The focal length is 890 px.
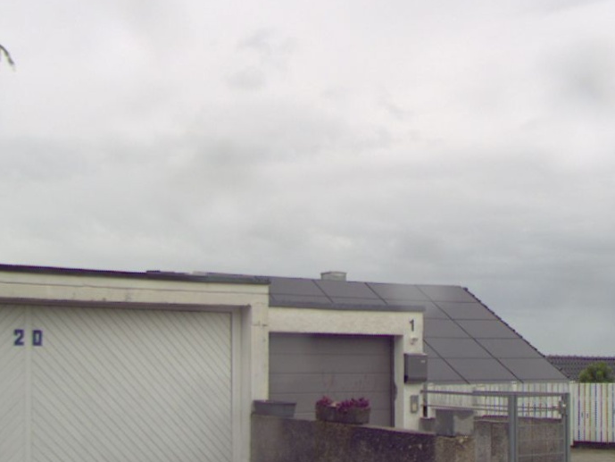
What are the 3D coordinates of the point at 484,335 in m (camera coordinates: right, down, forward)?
(4.68, 2.66, 23.17)

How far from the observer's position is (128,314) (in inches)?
396

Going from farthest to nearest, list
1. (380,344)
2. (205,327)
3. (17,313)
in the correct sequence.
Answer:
(380,344), (205,327), (17,313)

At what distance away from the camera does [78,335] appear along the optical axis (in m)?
9.70

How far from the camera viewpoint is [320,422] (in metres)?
9.14

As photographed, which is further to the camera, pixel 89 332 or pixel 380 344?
pixel 380 344

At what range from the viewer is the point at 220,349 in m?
10.7

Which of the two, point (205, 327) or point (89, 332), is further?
point (205, 327)

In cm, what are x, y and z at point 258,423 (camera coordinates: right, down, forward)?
(-58, 221, 1043)

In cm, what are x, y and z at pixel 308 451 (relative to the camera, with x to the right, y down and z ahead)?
(1, 229, 936)

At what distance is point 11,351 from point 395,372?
5.77 metres

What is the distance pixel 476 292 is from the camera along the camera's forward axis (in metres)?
26.3

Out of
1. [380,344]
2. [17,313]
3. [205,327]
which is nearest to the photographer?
[17,313]

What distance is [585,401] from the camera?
15.2 meters

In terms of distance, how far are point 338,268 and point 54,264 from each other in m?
15.7

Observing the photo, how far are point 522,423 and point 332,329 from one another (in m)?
3.08

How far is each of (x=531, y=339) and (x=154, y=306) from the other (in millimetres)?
15918

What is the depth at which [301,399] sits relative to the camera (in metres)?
12.1

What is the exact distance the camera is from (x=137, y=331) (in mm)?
10108

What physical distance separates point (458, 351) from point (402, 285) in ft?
11.7

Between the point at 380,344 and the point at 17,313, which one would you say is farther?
the point at 380,344

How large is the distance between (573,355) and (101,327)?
2963cm

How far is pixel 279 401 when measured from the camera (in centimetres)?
1195
